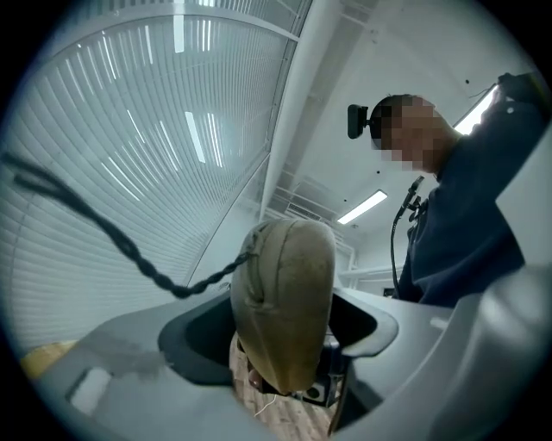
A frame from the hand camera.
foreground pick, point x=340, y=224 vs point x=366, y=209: point x=366, y=209
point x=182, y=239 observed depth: 0.6 metres
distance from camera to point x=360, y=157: 1.9 metres
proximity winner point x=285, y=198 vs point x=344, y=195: point x=344, y=195
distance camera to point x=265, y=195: 2.3 metres
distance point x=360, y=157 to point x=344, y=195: 1.0 metres
